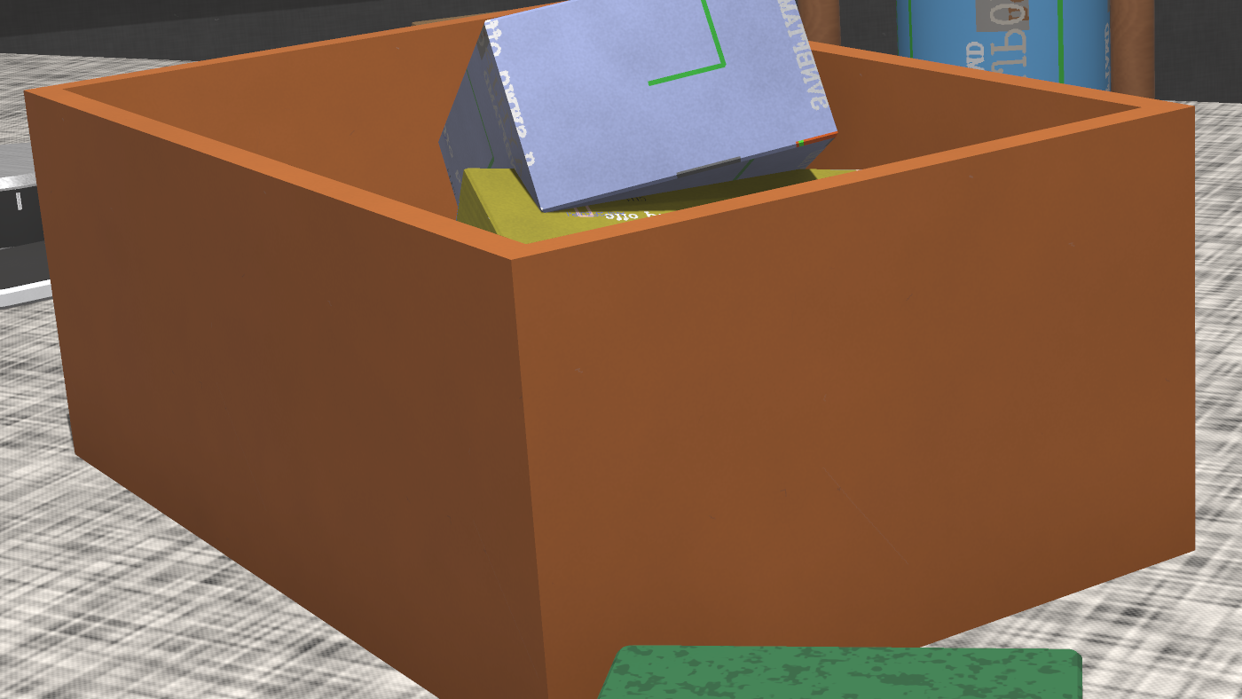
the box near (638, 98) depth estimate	0.631 meters.
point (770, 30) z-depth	0.641 meters.
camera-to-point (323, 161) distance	0.807 meters.
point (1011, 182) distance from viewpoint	0.584 meters.
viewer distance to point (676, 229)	0.533 meters.
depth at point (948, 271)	0.578 meters.
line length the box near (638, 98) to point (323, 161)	0.204 meters.
